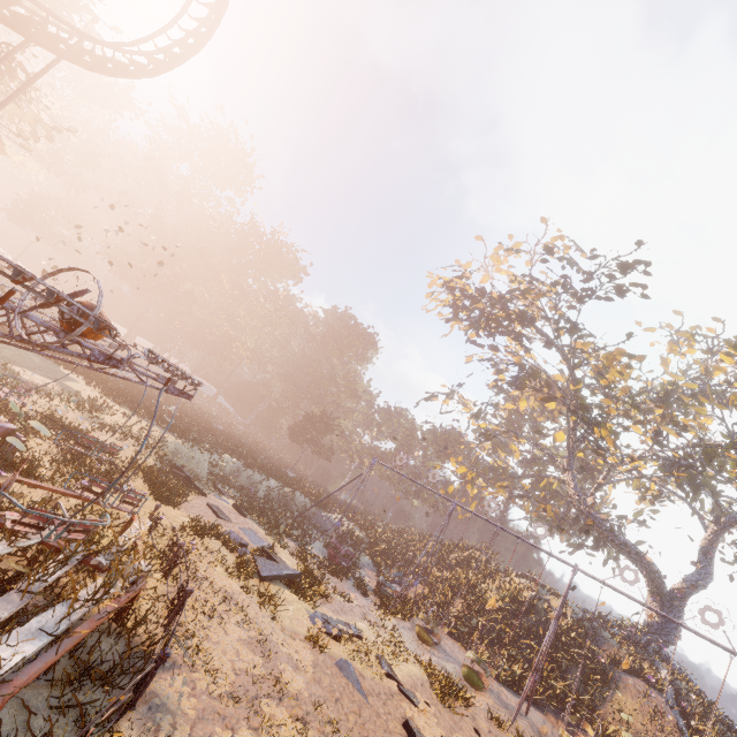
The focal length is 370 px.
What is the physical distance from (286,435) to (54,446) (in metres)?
53.0

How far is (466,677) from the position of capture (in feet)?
47.3

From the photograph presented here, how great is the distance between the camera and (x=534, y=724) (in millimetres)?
14945

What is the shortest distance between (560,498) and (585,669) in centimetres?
3121

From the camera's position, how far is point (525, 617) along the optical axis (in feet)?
67.3

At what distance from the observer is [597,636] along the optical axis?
22125 mm

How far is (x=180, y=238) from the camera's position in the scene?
57312 mm

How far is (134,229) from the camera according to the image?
2255 inches

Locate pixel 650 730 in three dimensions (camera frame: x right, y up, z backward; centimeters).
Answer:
(1282, -1649, -1678)

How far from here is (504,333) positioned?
2814cm

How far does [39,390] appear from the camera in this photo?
14.9 meters

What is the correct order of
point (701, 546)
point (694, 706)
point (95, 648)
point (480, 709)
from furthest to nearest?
point (701, 546)
point (694, 706)
point (480, 709)
point (95, 648)

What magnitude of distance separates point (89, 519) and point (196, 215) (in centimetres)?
6876

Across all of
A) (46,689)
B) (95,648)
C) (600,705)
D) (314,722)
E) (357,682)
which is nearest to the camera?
(46,689)

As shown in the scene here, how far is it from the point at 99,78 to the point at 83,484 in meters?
56.3

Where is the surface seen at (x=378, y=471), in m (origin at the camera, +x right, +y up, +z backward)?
(1.63, -17.11, -61.19)

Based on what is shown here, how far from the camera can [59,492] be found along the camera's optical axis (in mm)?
7758

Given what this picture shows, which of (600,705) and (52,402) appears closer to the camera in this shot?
(52,402)

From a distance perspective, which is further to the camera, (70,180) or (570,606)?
(70,180)

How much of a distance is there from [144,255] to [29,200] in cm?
1774

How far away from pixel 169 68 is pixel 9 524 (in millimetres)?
21093

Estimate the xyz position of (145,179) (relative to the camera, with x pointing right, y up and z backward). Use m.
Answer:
(-33.60, 28.56, -55.56)

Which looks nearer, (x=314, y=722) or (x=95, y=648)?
(x=95, y=648)
